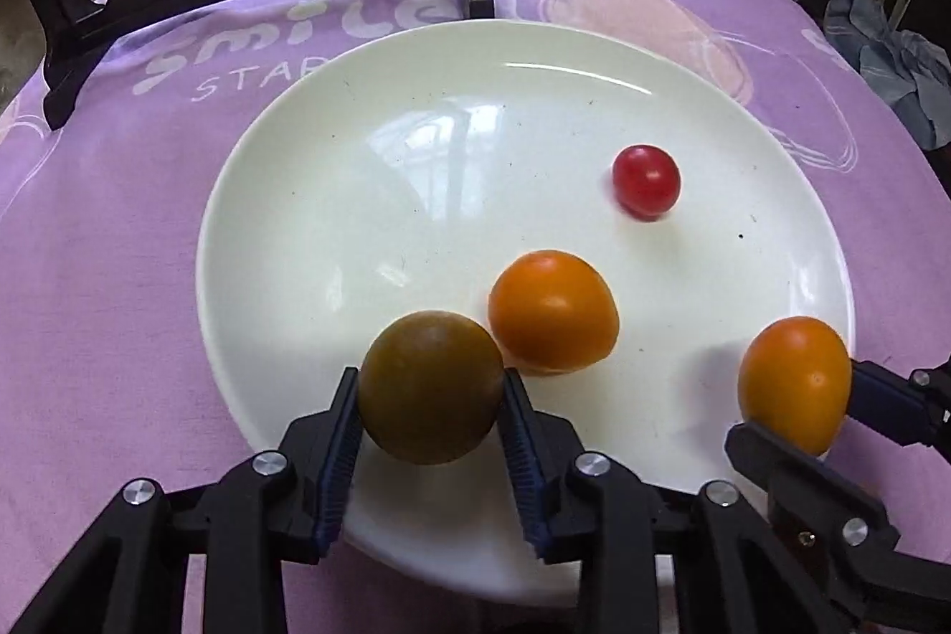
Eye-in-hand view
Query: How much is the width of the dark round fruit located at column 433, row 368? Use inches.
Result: The span of the dark round fruit located at column 433, row 368 from edge to edge is 1.4 inches.
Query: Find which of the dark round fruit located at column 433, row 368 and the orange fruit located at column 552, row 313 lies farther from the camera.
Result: Of the dark round fruit located at column 433, row 368 and the orange fruit located at column 552, row 313, the camera is farther from the orange fruit.
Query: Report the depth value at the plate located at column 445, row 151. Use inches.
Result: The range from the camera to the plate located at column 445, row 151 is 7.5 inches.
